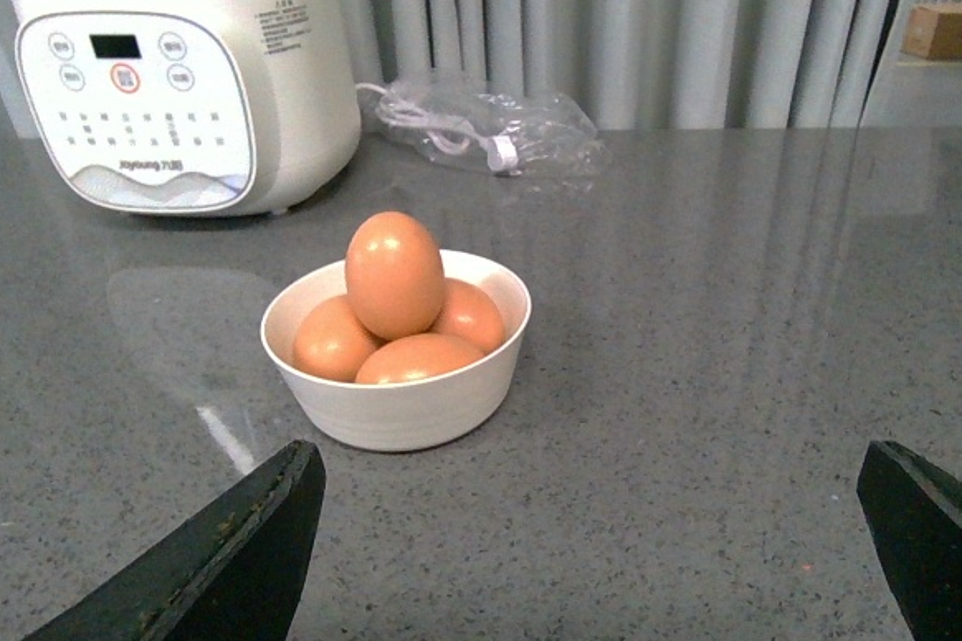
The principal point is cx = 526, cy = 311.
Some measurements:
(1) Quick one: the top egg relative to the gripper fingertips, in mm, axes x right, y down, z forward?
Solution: (-61, -39, 168)
